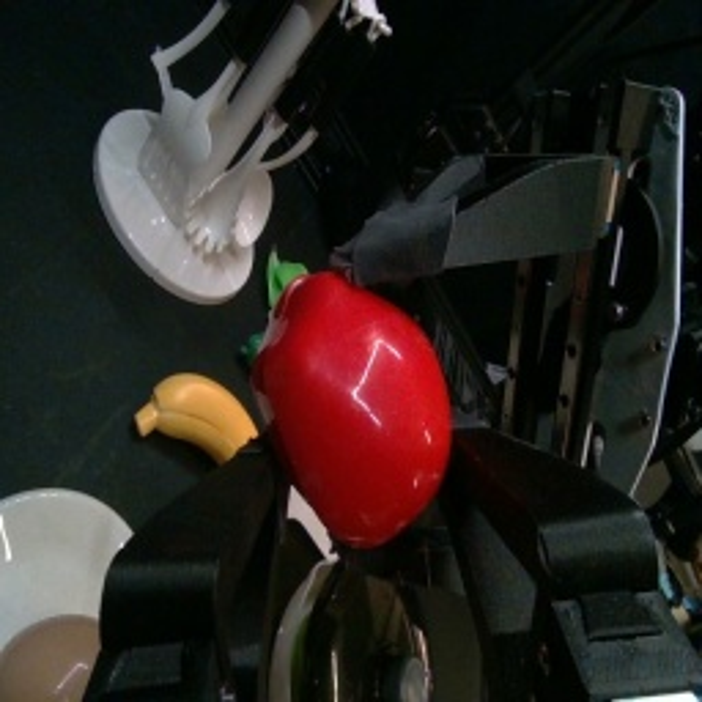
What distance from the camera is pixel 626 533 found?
7.2cm

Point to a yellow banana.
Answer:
(204, 415)

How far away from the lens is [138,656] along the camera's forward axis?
0.068 metres

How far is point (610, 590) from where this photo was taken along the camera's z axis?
0.234 feet

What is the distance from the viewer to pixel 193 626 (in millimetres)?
69

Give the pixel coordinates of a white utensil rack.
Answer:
[198,152]

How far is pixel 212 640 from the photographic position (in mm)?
69

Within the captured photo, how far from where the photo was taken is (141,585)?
70 mm

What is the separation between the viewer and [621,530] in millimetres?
72
